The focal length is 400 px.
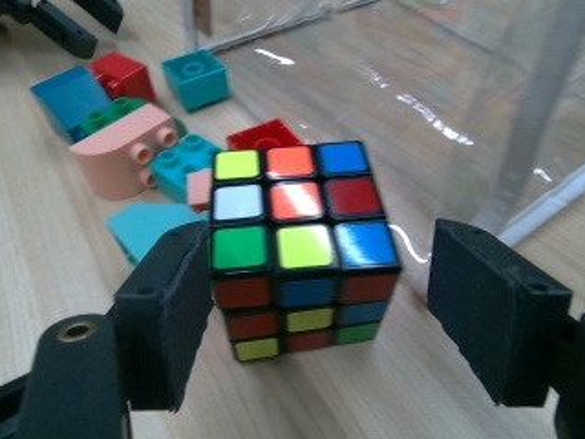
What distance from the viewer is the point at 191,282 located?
0.079m

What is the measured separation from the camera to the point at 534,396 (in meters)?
0.074

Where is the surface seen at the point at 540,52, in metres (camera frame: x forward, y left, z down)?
(0.099, -0.061, -0.041)

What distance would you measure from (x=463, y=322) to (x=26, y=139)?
263 millimetres

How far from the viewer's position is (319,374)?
15.0cm

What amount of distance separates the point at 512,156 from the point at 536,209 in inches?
3.49

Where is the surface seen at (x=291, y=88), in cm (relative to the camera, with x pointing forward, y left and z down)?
(27.1, 0.1, -8.9)

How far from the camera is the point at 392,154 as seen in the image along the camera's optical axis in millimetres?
228

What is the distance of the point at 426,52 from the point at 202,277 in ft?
0.929

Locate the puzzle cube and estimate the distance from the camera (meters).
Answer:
(293, 242), 0.123 meters

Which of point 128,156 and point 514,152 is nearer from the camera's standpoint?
point 514,152

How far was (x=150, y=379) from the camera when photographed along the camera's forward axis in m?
0.069

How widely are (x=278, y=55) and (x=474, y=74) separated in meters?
0.142

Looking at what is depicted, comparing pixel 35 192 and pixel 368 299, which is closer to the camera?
pixel 368 299

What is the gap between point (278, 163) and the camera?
0.478 ft

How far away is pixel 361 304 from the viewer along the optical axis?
133mm

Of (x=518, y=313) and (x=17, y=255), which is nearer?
(x=518, y=313)

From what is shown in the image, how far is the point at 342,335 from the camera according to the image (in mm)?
149
